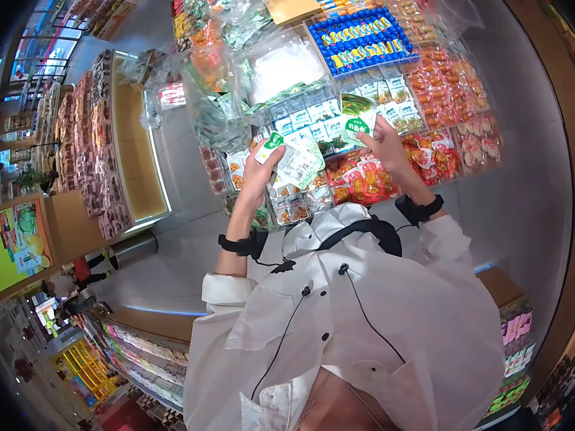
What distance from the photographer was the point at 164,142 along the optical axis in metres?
1.923

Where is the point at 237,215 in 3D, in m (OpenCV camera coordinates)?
(-0.095, 0.000, 0.413)

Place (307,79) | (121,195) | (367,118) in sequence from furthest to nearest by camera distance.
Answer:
(121,195)
(307,79)
(367,118)

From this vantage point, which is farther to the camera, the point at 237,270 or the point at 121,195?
the point at 121,195

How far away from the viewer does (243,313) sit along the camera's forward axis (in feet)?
1.118

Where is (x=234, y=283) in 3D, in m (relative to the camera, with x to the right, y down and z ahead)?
(-0.103, 0.133, 0.406)

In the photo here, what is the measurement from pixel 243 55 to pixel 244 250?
0.608 meters

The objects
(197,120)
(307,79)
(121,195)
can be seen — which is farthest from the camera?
(121,195)

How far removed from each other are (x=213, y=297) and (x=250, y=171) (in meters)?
0.256

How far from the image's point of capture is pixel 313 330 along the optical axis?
263 mm

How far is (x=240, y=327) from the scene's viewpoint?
31.5cm

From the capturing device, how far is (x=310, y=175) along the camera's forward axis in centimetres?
43.7

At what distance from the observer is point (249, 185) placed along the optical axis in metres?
0.408

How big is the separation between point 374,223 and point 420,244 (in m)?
0.150

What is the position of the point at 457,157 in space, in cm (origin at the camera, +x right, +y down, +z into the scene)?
(66.7, -23.2, 65.5)

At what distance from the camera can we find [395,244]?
19.96 inches

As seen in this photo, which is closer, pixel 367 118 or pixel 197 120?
pixel 367 118

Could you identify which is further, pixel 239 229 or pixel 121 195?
pixel 121 195

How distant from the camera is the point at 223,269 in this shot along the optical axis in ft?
1.339

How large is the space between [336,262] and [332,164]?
0.524 meters

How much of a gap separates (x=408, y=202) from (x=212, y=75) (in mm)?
844

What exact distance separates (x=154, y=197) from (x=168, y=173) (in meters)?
0.291

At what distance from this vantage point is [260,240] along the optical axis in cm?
46.8
